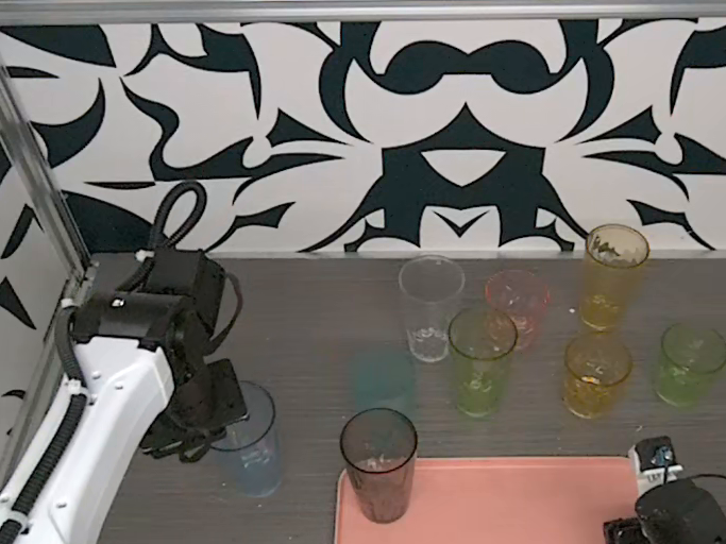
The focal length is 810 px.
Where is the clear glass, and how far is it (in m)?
(431, 302), 1.045 m
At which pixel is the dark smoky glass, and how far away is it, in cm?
(380, 447), 87.6 cm
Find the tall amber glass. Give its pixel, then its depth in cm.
(614, 259), 113.6 cm
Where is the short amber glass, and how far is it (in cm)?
(591, 359), 101.2 cm
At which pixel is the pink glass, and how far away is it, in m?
(524, 309), 1.160 m
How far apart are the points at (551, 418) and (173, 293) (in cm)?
57.1
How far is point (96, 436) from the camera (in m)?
0.509
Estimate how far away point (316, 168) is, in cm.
116.9
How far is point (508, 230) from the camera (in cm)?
126.3
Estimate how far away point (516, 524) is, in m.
0.948
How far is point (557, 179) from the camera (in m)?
1.187
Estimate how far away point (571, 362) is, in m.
1.009
